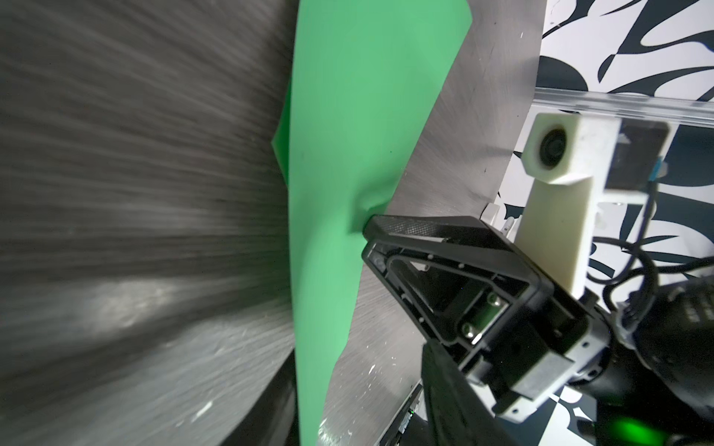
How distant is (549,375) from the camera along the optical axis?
0.114 metres

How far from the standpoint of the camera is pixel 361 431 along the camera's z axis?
0.310 metres

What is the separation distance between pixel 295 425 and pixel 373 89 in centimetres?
11.6

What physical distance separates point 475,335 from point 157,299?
0.425ft

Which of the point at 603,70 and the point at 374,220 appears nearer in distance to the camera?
the point at 374,220

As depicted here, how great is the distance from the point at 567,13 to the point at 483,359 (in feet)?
1.967

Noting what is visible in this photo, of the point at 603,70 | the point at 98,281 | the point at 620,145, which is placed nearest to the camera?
the point at 98,281

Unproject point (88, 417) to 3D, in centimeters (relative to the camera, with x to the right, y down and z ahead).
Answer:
(-7.5, 5.2, 6.8)

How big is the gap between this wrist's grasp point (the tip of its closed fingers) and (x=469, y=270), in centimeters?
6.2

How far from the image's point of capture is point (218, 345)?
9.4cm

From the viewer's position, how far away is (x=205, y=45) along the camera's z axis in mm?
61

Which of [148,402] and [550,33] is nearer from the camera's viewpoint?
[148,402]

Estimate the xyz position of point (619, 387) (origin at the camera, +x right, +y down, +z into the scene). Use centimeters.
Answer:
(15.6, 10.0, 15.3)

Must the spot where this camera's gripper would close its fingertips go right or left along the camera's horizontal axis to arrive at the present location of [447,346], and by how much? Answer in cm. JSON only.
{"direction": "right", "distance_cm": 4.2}

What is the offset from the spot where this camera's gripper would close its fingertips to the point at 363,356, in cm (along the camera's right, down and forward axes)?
(-0.1, 7.1, 13.4)

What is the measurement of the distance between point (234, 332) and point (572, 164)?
16.2cm

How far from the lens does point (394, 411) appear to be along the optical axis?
0.452 m

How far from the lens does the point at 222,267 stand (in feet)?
0.279

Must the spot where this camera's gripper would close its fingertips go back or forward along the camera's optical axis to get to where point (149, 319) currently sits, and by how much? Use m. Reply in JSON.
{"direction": "back", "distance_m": 0.022}

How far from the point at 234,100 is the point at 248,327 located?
82 mm

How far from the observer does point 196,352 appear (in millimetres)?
88

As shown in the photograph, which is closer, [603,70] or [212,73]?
[212,73]

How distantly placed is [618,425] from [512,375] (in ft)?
0.350

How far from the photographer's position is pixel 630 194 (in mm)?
118

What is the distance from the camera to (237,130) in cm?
7.4

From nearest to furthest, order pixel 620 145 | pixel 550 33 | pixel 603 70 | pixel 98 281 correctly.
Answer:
pixel 98 281
pixel 620 145
pixel 550 33
pixel 603 70

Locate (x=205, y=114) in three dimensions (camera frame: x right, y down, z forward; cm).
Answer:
(-4.2, -2.5, 6.6)
